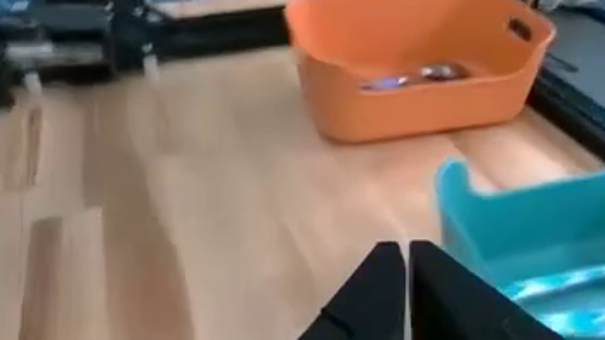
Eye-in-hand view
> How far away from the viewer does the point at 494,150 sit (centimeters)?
43.6
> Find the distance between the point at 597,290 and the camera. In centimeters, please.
31.2
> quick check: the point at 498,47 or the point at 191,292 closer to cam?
point at 191,292
